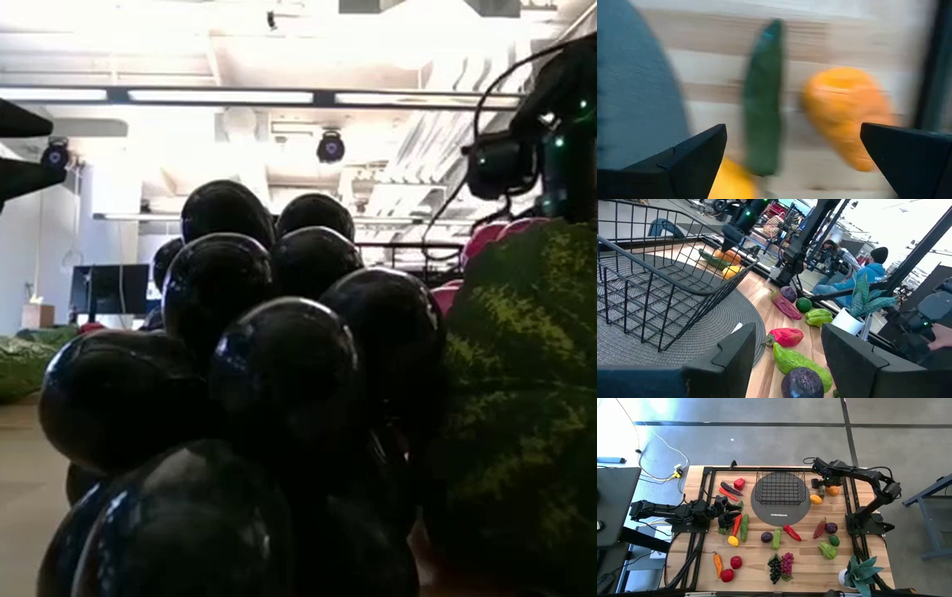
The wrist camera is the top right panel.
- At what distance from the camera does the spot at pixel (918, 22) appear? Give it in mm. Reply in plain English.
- The distance from the camera to the spot at pixel (918, 22) is 176 mm.
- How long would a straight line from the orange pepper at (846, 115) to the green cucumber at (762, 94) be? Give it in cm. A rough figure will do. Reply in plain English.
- The real-world distance between the orange pepper at (846, 115) and the green cucumber at (762, 94) is approximately 6 cm.
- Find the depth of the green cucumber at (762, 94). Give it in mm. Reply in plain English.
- In this image, the depth of the green cucumber at (762, 94) is roughly 141 mm.
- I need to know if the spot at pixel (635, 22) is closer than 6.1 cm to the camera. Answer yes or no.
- No
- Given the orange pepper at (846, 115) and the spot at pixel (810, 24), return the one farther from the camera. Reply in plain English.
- Of the orange pepper at (846, 115) and the spot at pixel (810, 24), the camera is farther from the spot at pixel (810, 24).
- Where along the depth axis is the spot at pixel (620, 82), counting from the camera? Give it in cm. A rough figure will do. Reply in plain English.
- From the lens, the spot at pixel (620, 82) is about 15 cm away.
